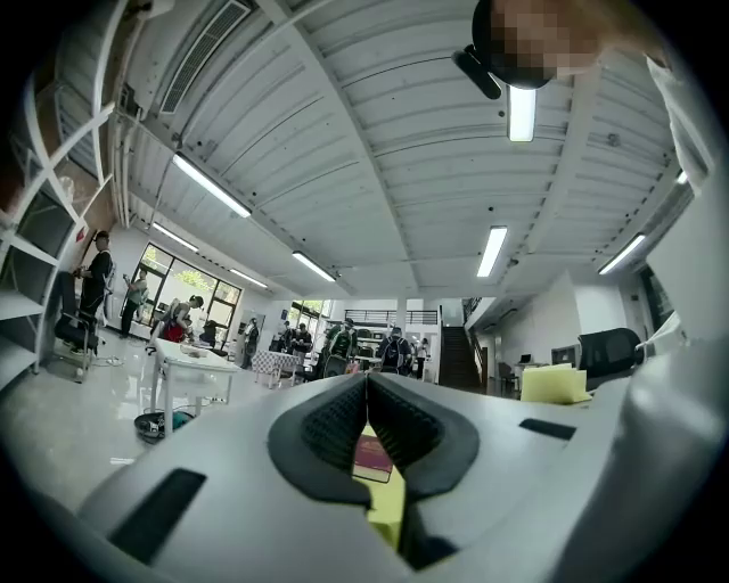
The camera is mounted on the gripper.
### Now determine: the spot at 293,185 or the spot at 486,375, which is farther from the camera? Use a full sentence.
Looking at the spot at 293,185 and the spot at 486,375, the one further back is the spot at 486,375.

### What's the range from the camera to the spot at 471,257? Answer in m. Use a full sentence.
The z-distance from the camera to the spot at 471,257 is 2.71 m.

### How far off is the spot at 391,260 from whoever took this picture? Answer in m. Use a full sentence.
The z-distance from the camera to the spot at 391,260 is 3.27 m.

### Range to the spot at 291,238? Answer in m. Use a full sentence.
The spot at 291,238 appears at a camera distance of 2.88 m.

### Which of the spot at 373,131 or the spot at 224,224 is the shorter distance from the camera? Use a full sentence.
Comparing how far the spot at 373,131 and the spot at 224,224 are from the camera, the nearer is the spot at 373,131.

